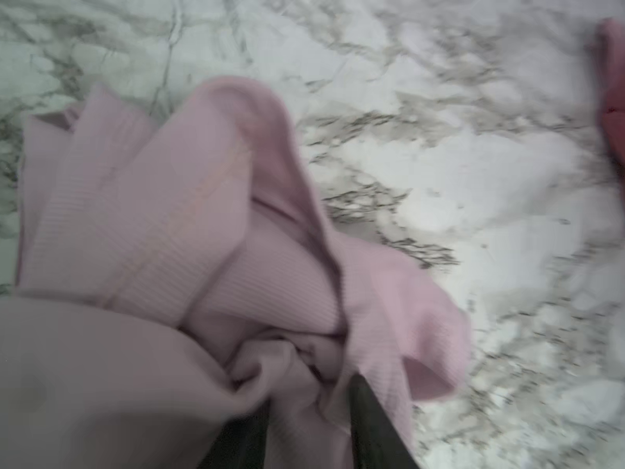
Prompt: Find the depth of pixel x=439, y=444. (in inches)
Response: Maybe 6.1 in.

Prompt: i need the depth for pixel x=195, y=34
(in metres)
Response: 0.166 m from the camera.

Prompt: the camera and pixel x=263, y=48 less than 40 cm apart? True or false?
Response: True

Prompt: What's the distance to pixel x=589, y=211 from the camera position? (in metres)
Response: Somewhere near 0.226 m.

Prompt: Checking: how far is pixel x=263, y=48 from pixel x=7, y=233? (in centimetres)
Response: I get 17.2 cm.

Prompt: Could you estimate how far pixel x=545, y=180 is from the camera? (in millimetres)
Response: I'd estimate 220 mm.

